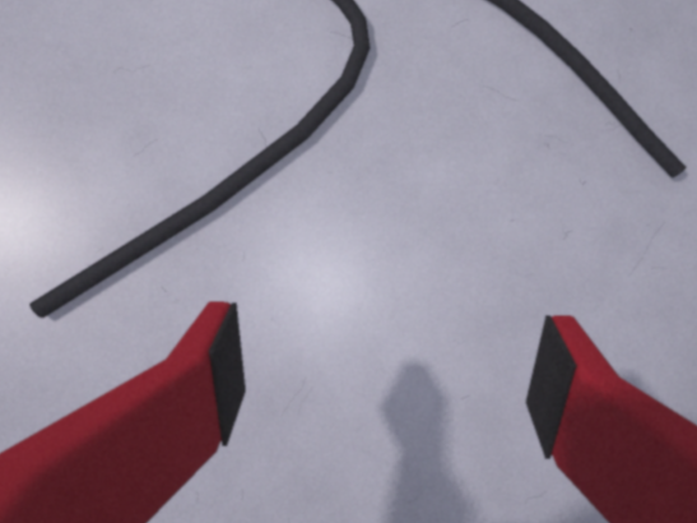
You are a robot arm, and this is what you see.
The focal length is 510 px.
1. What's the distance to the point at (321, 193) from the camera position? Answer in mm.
Approximately 185 millimetres.
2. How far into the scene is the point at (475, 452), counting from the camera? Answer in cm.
It's about 18 centimetres away.
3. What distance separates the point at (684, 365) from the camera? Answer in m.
0.19 metres.
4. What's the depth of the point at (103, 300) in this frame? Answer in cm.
18 centimetres from the camera.
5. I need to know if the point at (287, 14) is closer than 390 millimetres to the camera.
yes
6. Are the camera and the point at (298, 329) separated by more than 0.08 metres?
yes
